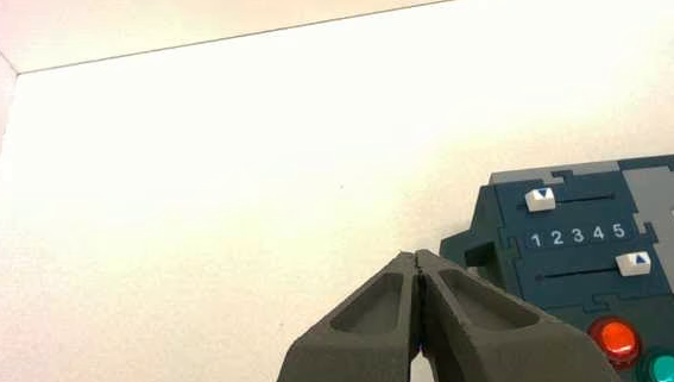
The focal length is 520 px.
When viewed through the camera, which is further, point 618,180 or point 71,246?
point 71,246

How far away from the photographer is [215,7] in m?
0.560

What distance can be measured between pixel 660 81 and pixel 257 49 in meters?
0.442

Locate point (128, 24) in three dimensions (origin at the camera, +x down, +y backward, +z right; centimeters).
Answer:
(-17.8, -56.5, -22.0)

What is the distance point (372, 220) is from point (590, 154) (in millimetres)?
223

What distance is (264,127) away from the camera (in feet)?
1.748

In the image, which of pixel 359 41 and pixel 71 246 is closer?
pixel 71 246

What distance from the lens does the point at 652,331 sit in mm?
311

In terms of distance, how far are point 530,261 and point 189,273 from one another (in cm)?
28.5

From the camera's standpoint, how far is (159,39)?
585 mm

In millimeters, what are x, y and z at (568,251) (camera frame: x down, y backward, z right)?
(42, -345, 161)

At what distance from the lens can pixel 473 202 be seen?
46.8 cm

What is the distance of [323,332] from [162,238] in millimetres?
420

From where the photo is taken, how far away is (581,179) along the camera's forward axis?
1.228 ft

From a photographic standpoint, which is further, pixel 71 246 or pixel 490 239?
pixel 71 246

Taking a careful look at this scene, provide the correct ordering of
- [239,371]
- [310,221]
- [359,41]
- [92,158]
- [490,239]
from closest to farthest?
[490,239]
[239,371]
[310,221]
[92,158]
[359,41]

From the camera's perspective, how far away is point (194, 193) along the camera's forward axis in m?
0.501

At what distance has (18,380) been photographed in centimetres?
42.8

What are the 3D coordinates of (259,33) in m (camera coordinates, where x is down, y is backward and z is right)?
(-0.181, -0.599, -0.088)

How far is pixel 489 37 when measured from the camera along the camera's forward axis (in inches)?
22.47

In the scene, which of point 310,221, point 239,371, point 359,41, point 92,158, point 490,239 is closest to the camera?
point 490,239

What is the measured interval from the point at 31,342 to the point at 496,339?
1.521 ft

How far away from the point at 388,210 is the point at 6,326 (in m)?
0.336
